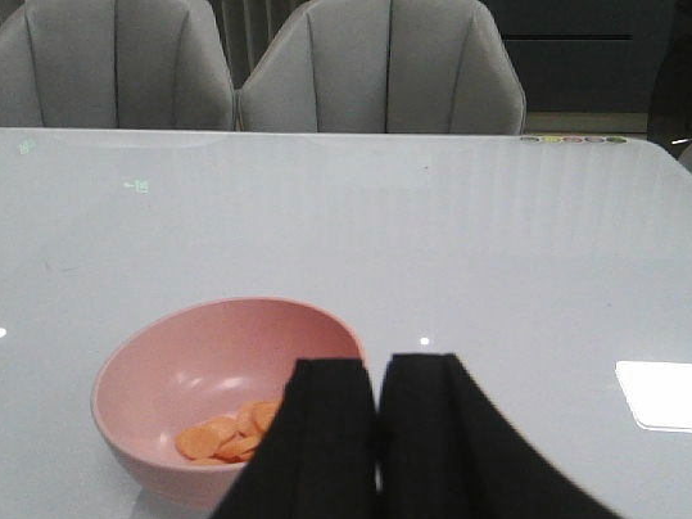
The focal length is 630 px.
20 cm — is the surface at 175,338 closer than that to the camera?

no

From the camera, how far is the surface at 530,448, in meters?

0.086 m or so.

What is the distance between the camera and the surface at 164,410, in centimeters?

That's 35.5 cm.

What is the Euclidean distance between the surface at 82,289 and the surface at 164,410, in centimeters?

They're about 19.7 cm apart.

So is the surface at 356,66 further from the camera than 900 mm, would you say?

yes

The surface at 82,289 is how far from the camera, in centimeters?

It's roughly 50.8 cm from the lens.

